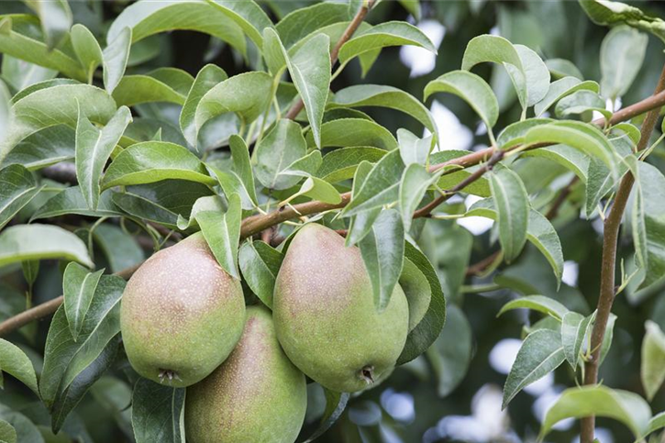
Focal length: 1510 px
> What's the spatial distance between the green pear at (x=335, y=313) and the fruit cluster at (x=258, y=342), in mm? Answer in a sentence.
The 3D distance between the green pear at (x=335, y=313) and the fruit cluster at (x=258, y=342) comes to 52 mm.
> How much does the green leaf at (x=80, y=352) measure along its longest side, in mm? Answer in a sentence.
Judging from the image, the green leaf at (x=80, y=352) is about 89 mm long.
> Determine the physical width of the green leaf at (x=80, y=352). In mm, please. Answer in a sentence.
In reality, the green leaf at (x=80, y=352) is 36 mm wide.
